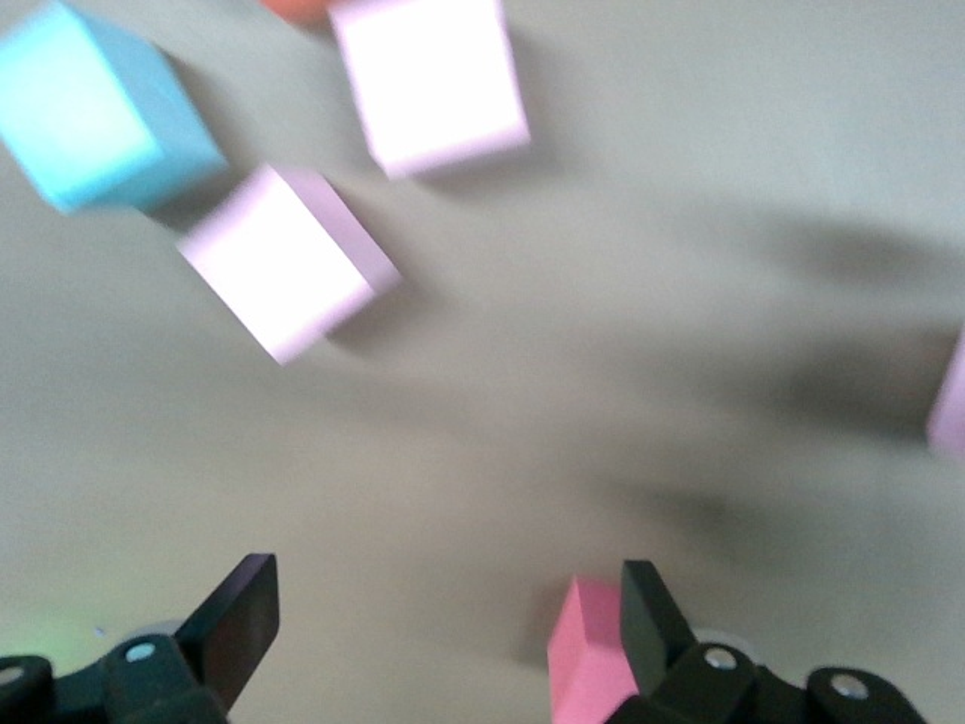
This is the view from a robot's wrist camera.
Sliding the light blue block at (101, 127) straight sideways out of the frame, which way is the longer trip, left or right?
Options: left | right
right
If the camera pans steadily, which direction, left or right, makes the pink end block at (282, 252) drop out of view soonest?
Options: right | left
right
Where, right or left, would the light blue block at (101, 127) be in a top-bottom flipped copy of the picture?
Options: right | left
left
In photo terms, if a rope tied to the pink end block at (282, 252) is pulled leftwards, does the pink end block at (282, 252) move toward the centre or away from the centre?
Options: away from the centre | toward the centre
away from the centre
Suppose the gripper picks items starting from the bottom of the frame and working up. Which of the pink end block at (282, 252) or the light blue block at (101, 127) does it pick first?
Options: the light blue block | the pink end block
the pink end block
